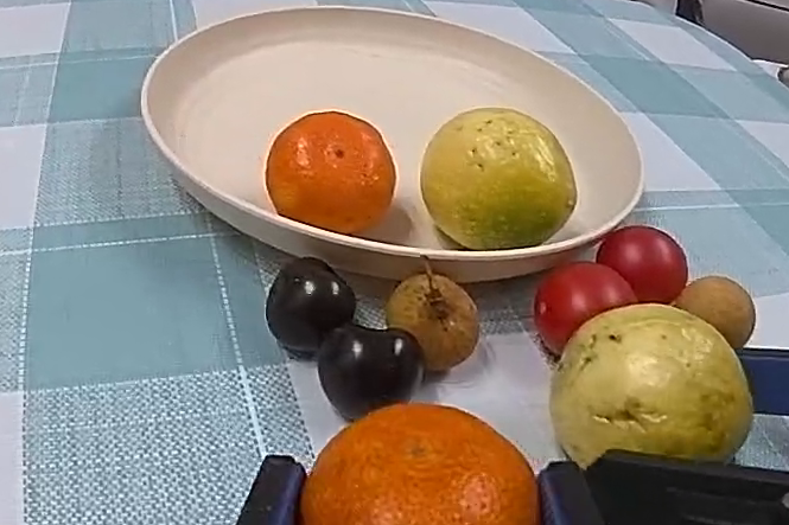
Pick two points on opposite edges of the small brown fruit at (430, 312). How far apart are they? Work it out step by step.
Physical size ~ 3.3 cm
Opposite edges: (403, 282), (469, 355)
Apparent size = sqrt((469 - 403)**2 + (355 - 282)**2) = 98 px
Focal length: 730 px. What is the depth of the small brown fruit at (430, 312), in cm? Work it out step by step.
Depth = focal length * physical size / apparent size = 730 * 3.3 / 98 = 24.6 cm
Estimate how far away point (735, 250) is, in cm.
36.0
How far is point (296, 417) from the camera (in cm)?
23.3
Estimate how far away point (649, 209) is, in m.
0.38
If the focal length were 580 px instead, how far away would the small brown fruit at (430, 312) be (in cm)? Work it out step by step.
Depth = focal length * physical size / apparent size = 580 * 3.3 / 98 = 19.5 cm
